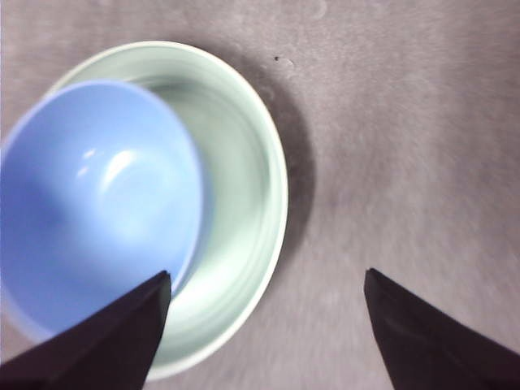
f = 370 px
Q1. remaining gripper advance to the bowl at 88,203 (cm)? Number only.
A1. 13

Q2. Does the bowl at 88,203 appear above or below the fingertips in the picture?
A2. above

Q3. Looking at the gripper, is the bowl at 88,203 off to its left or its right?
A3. left

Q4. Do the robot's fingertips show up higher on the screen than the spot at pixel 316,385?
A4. yes

